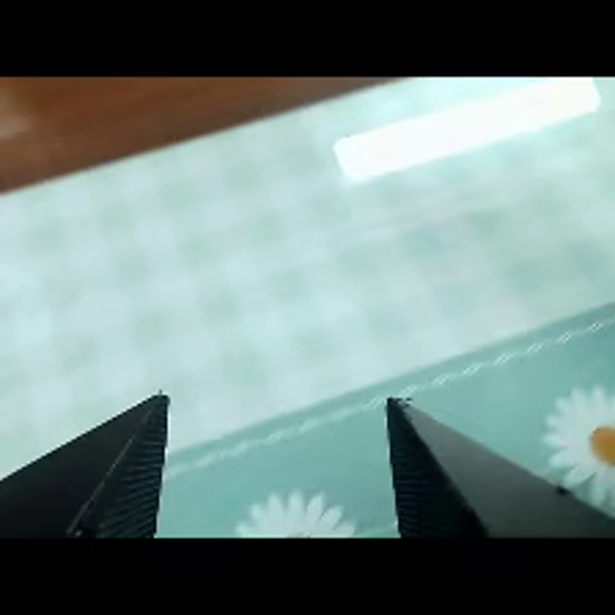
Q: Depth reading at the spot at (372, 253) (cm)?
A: 71.1 centimeters
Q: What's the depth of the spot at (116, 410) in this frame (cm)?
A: 64.6 centimeters
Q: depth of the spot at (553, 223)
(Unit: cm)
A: 71.9 centimeters
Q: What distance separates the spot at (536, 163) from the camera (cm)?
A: 75.5 centimeters
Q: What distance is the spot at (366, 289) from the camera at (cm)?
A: 69.3 centimeters
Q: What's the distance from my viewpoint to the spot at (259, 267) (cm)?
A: 70.8 centimeters
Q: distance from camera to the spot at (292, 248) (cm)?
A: 71.7 centimeters
